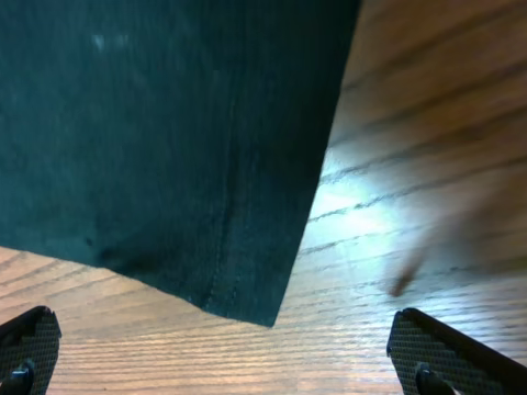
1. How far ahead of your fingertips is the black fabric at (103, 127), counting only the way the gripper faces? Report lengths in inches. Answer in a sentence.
The forward distance from the fingertips along the tool axis to the black fabric at (103, 127) is 0.5 in.
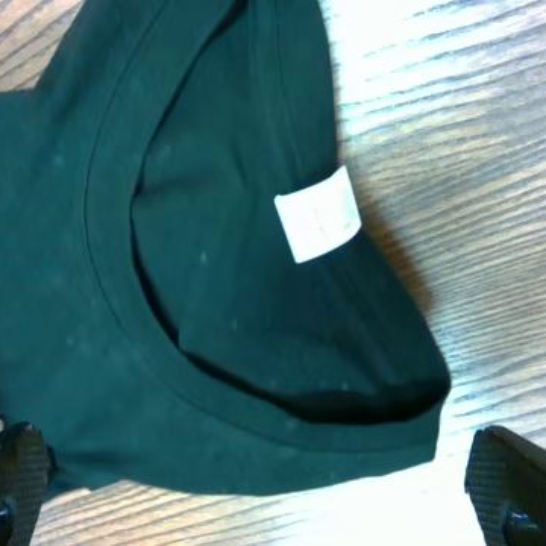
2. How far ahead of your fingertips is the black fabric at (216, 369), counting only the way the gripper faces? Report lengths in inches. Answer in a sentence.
The forward distance from the fingertips along the tool axis to the black fabric at (216, 369) is 5.1 in.
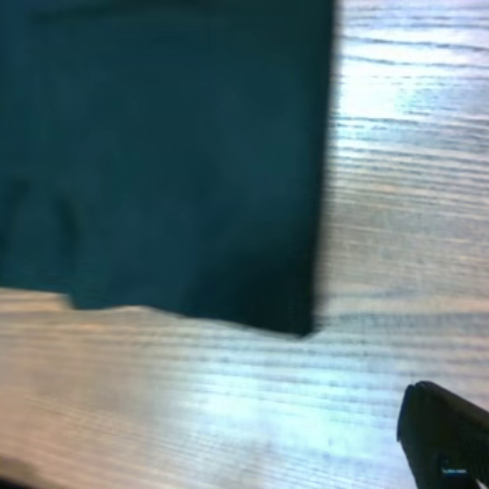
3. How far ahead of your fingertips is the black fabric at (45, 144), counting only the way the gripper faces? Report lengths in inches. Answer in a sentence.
The forward distance from the fingertips along the tool axis to the black fabric at (45, 144) is 8.5 in.
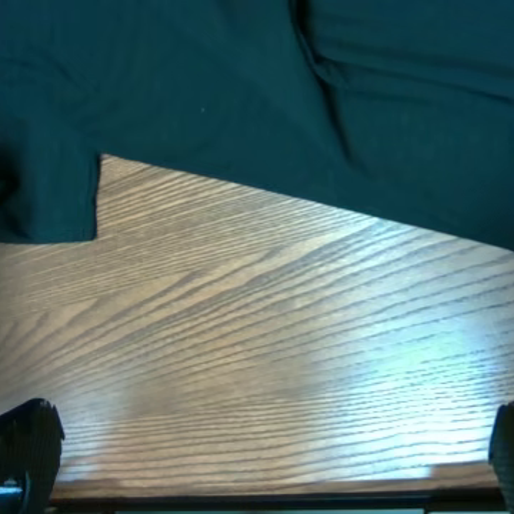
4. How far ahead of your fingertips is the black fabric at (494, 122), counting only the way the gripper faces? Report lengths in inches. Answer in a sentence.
The forward distance from the fingertips along the tool axis to the black fabric at (494, 122) is 8.2 in.
